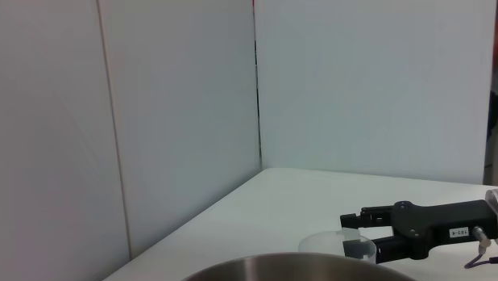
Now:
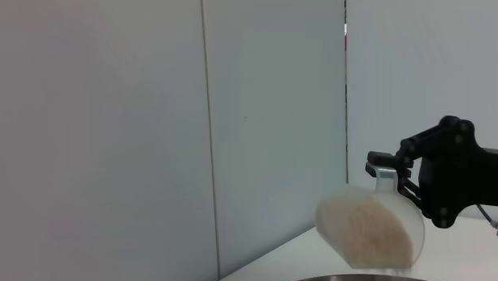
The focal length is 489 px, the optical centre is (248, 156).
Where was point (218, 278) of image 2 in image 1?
[130, 258]
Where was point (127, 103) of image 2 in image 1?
[4, 76]
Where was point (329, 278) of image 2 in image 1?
[244, 260]
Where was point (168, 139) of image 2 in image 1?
[58, 114]
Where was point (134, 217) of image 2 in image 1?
[25, 206]
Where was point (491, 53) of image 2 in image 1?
[396, 11]
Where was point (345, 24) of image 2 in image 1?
out of view
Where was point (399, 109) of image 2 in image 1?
[309, 69]
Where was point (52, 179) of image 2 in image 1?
out of view
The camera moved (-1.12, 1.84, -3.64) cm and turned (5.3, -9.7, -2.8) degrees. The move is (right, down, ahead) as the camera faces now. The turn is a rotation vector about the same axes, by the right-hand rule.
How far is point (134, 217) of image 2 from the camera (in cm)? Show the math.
In image 1: (25, 206)
Lens distortion: small
With the camera's turn undone = (25, 206) rotated by (-5.3, 9.7, 2.8) degrees = (114, 239)
Disparity in y = 239 − 217 = 22 px
Pixels from centre = 239 − 156 = 83 px
Depth = (focal length × move down − pixels from centre × move ahead) ÷ disparity = (489 × 1.84 − 83 × (-3.64)) ÷ 22 = (899.76 − (-302.12)) ÷ 22 = 1201.88 ÷ 22 = 54.6 cm
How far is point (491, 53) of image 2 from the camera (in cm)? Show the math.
In image 1: (396, 11)
Lens distortion: small
With the camera's turn undone = (396, 11) rotated by (-5.3, 9.7, 2.8) degrees = (494, 61)
Disparity in y = 61 − 53 = 8 px, too small to triangulate
Depth by eye ≈ 78.9 cm
